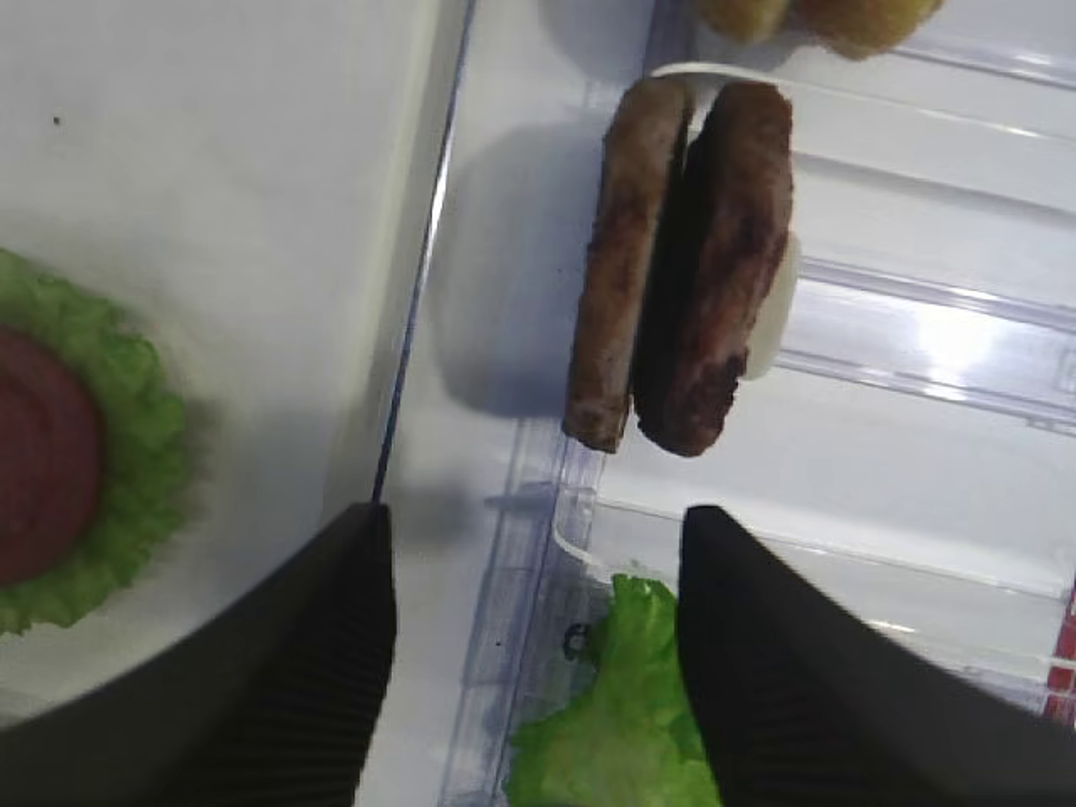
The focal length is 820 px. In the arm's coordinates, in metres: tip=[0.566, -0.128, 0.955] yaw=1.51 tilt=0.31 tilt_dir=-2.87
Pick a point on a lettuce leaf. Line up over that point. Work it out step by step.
Lettuce leaf: pixel (622, 747)
Spot straight below the gripper: (583, 418)
Error right in the image ≈ 0.013 m
Error up in the image ≈ -0.075 m
Image right, in the arm's axes = (cos(yaw), sin(yaw)) = (cos(1.51), sin(1.51)) = (0.061, 0.998)
Image up, in the arm's axes = (-sin(yaw), cos(yaw)) = (-0.998, 0.061)
Move = error right * image right + error up * image up = 0.013 * (0.061, 0.998) + (-0.075) * (-0.998, 0.061) = (0.076, 0.008) m
Goal = tip + move = (0.566, -0.128) + (0.076, 0.008) = (0.642, -0.120) m
Distance to move = sqrt(0.076^2 + 0.008^2) = 0.076 m
Lined up already (within 0.02 m)? 0.076 >= 0.02, so no
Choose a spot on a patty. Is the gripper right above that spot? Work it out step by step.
Patty: pixel (51, 416)
Spot straight below the gripper: (583, 418)
Error right in the image ≈ -0.151 m
Error up in the image ≈ 0.004 m
Image right, in the arm's axes = (cos(yaw), sin(yaw)) = (cos(1.51), sin(1.51)) = (0.061, 0.998)
Image up, in the arm's axes = (-sin(yaw), cos(yaw)) = (-0.998, 0.061)
Move = error right * image right + error up * image up = -0.151 * (0.061, 0.998) + 0.004 * (-0.998, 0.061) = (-0.013, -0.150) m
Goal = tip + move = (0.566, -0.128) + (-0.013, -0.150) = (0.553, -0.278) m
Distance to move = sqrt((-0.013)^2 + (-0.150)^2) = 0.151 m
Lined up (within 0.02 m)? 0.151 >= 0.02, so no
